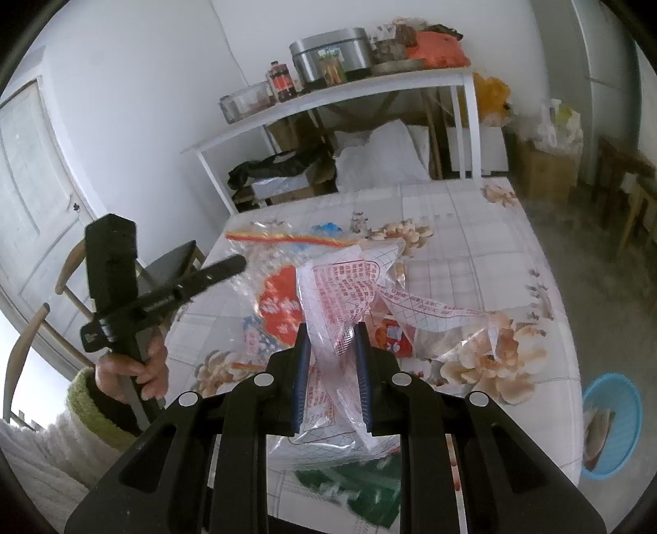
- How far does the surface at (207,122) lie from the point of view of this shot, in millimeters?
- 1510 mm
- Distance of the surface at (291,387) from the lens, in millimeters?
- 78 mm
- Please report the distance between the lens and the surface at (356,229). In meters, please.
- 0.449 m
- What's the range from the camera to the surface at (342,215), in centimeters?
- 50.0 cm
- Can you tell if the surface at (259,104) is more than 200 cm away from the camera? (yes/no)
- No
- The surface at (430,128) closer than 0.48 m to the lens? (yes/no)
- No
